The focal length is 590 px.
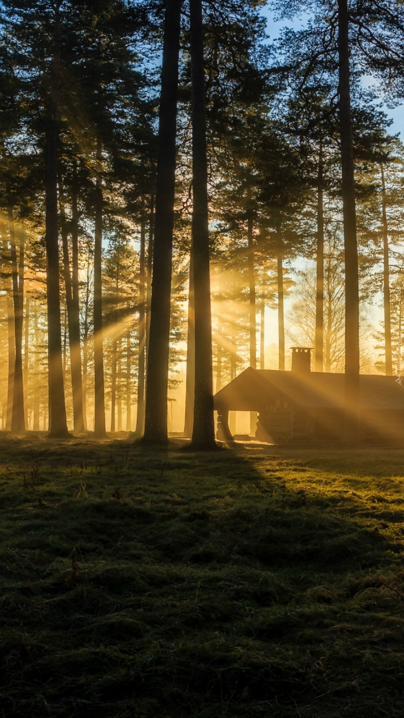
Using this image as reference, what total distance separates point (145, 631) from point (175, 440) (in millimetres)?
15646

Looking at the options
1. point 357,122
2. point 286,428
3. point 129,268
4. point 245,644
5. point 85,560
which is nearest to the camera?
point 245,644

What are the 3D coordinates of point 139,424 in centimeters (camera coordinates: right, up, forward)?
(-339, -354, 3225)

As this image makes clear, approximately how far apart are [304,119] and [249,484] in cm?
1337

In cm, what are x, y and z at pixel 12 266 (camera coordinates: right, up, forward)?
(-990, 484, 3094)

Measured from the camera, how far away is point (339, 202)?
86.3 feet

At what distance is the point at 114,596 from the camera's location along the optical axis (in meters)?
4.68

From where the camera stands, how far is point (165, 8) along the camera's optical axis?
18.4m

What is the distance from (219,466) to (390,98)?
1350 centimetres

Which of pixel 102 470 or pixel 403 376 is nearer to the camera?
pixel 102 470

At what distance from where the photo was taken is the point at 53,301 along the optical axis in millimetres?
21594

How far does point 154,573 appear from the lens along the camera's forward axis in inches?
202

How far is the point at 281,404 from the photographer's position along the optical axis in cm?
2319

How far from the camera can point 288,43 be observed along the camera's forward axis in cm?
1812

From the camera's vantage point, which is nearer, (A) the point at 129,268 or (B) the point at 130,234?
(B) the point at 130,234

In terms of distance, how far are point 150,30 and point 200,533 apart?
17.5 meters

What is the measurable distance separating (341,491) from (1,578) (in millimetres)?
5694

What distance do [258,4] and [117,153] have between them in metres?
7.03

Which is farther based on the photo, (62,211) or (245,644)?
(62,211)

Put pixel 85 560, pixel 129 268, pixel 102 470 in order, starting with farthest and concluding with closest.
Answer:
pixel 129 268
pixel 102 470
pixel 85 560

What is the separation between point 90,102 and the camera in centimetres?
2088

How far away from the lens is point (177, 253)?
32406 mm

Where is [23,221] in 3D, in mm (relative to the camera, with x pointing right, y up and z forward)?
(-8673, 6676, 28812)
